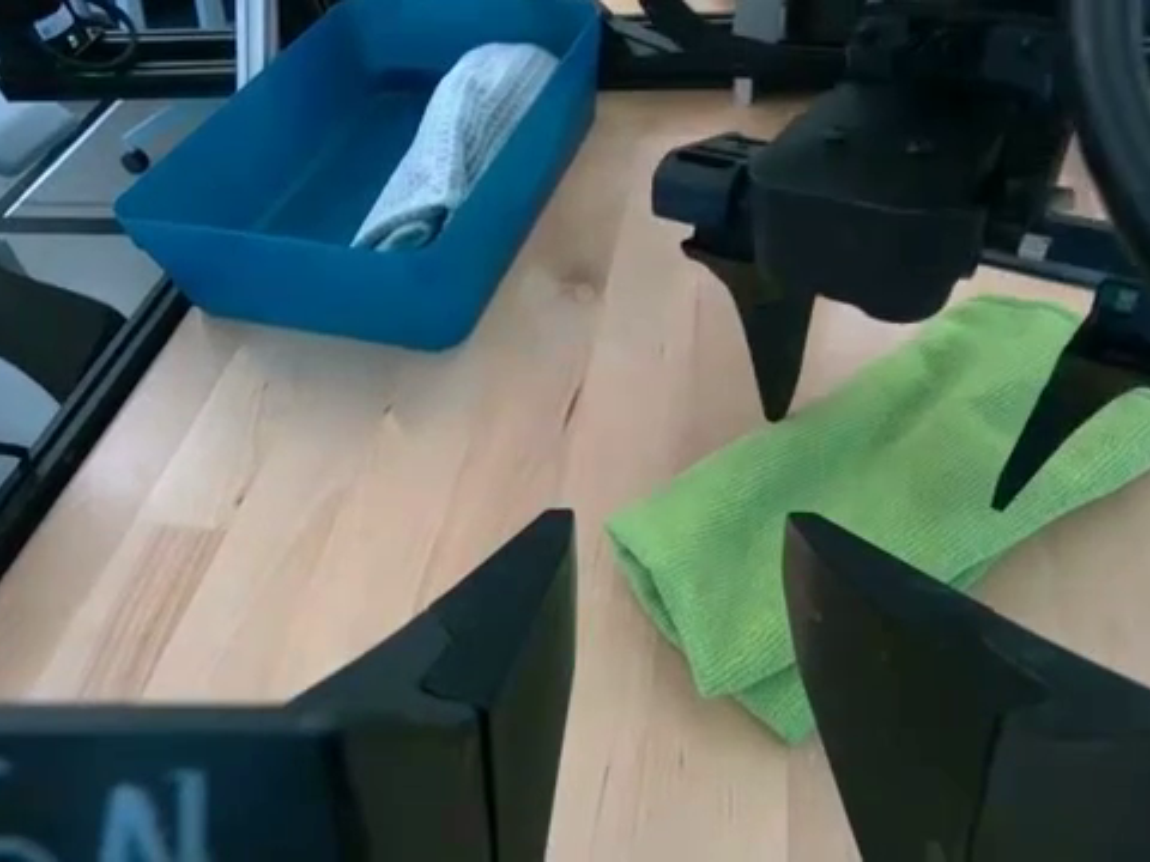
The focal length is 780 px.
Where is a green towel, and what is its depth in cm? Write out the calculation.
Location: (885, 458)
Opposite edges: (823, 400), (967, 585)
Size in pixels = √((967 - 823)² + (585 - 400)²) = 234 px
True size ≈ 9.2 cm
Depth = focal length × true size / size in pixels = 780 × 9.2 / 234 = 30.7 cm
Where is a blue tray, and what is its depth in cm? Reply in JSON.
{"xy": [245, 211], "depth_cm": 45.4}
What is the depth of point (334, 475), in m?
0.344
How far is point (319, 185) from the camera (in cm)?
49.2
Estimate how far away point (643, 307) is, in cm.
39.4
